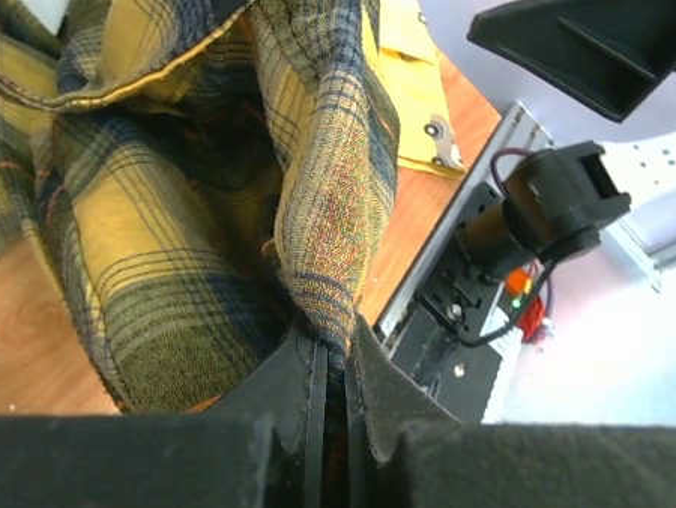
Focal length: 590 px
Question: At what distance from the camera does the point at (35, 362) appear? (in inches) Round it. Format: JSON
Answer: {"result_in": 12}

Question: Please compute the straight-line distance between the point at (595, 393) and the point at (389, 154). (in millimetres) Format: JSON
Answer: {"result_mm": 538}

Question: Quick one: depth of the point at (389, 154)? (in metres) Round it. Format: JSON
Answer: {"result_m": 0.15}

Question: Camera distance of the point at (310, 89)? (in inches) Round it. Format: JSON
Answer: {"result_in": 5}

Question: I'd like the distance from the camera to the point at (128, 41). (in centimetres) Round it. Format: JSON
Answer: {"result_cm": 15}

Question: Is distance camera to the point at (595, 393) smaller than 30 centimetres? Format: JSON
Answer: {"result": false}

